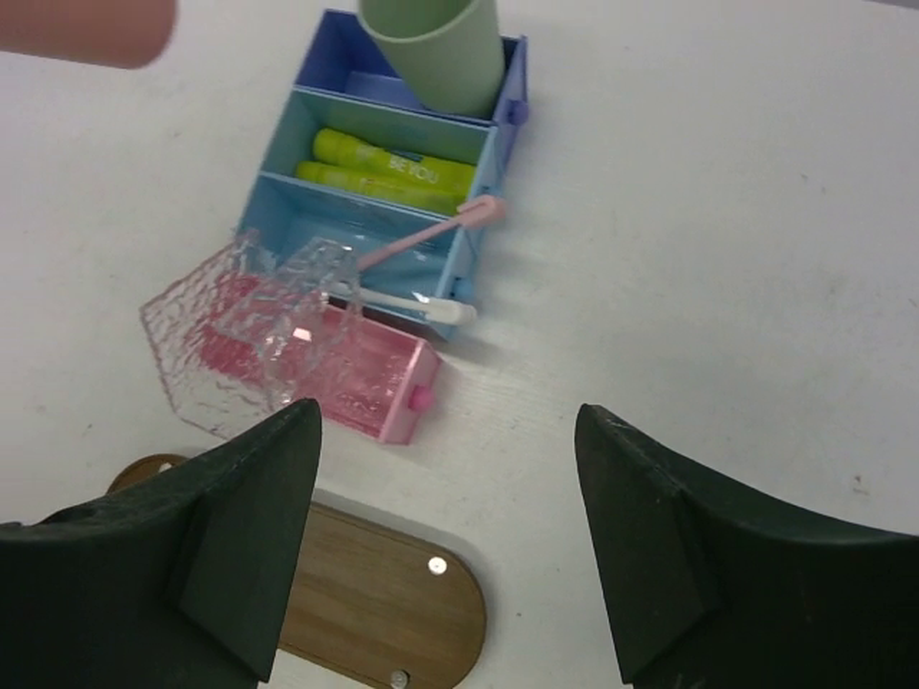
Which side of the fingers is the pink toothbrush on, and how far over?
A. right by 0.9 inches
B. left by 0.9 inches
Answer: A
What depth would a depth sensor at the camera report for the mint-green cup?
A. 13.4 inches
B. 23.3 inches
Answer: A
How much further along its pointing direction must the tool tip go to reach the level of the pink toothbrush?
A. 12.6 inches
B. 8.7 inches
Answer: B
